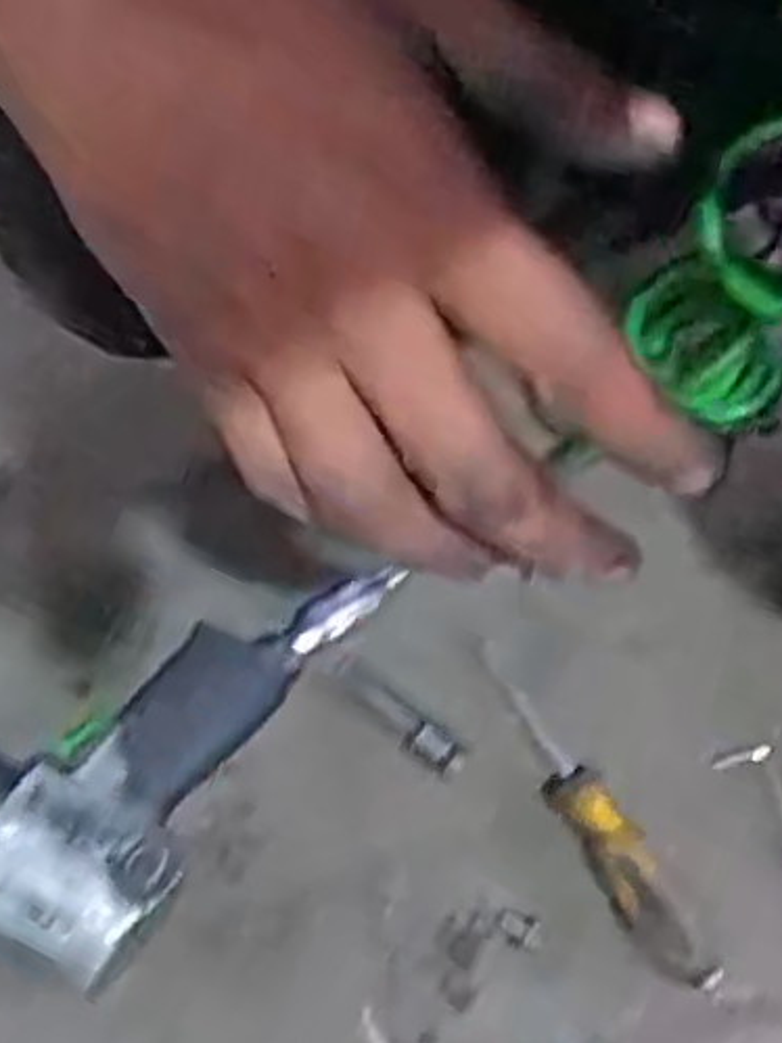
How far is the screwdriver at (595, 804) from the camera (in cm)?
62.5
